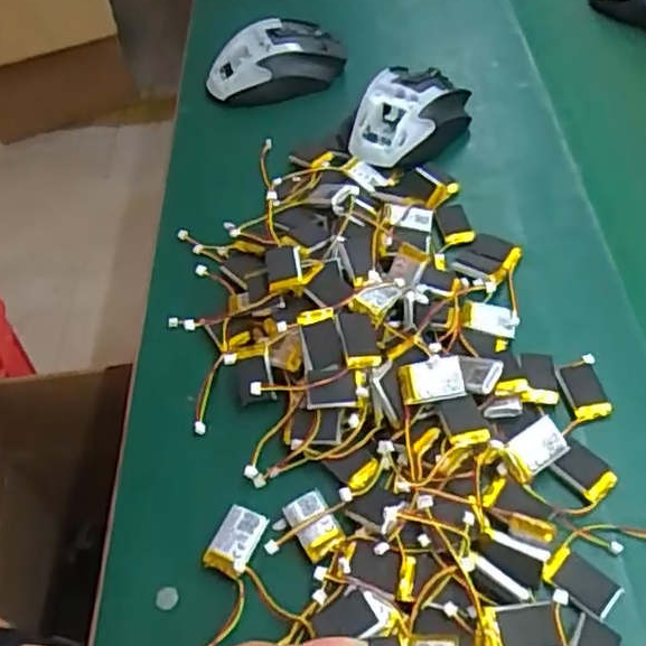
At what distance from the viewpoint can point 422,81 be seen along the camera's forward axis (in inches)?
22.04

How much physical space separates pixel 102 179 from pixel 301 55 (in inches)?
49.11

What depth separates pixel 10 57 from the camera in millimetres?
1840

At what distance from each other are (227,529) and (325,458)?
0.060 meters

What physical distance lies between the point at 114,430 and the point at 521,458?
57.9cm

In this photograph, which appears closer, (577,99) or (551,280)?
(551,280)

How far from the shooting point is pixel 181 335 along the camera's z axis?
0.470m

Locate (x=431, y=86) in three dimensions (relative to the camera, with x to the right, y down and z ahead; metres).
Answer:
(0.081, -0.176, 0.550)

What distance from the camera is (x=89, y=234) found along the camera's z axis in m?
1.742

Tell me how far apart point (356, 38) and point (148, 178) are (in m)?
1.145

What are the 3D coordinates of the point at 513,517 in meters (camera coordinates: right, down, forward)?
(0.088, 0.089, 0.351)

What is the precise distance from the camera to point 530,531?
34.9 cm

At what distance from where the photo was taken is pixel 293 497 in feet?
1.279

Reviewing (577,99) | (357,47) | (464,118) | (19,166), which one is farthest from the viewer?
(19,166)

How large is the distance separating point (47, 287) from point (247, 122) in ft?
3.686

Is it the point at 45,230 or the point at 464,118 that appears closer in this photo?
the point at 464,118

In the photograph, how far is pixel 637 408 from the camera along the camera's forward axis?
0.421m

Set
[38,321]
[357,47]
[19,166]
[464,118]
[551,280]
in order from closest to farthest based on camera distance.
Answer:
[551,280] → [464,118] → [357,47] → [38,321] → [19,166]

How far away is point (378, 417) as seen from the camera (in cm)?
40.1

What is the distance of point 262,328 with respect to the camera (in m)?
0.453

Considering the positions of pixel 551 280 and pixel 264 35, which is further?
pixel 264 35

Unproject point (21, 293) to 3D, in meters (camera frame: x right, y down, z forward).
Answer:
(-0.640, -0.063, 1.607)

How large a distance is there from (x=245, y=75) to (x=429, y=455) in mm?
373
